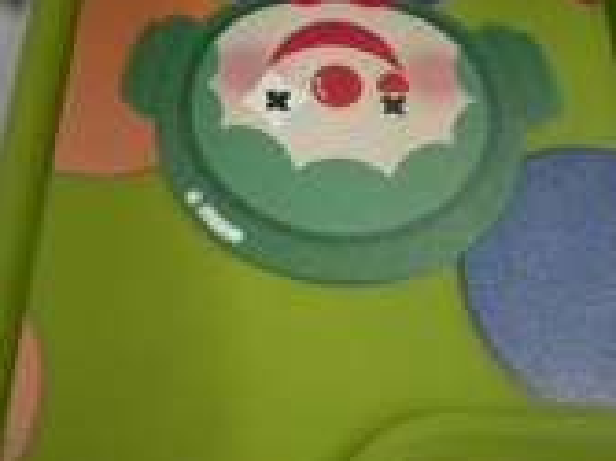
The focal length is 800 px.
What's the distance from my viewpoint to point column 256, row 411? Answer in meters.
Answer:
0.070 meters
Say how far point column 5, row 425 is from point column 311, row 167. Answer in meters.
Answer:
0.038 meters
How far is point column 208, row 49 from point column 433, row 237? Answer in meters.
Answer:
0.032 meters
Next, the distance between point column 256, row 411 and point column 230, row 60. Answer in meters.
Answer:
0.038 meters
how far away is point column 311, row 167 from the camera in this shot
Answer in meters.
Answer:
0.080 meters
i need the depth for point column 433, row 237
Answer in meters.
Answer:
0.078 meters
